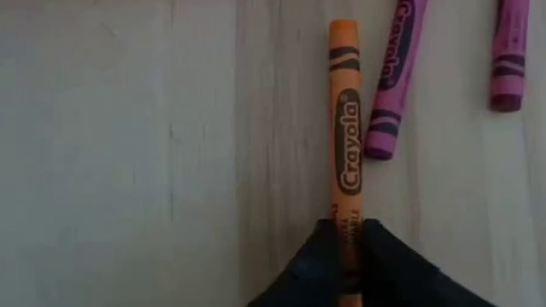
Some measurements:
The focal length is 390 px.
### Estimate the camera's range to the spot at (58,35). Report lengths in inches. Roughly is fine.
Looks like 4 inches.

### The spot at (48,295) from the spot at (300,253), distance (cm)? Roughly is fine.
Straight line: 7 centimeters.

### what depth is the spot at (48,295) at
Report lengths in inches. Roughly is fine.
Looks like 4 inches.

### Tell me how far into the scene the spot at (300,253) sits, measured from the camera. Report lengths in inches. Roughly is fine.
3 inches from the camera.

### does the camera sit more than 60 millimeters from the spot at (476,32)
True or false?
true

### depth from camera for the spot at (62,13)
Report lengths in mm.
Looks like 112 millimeters.

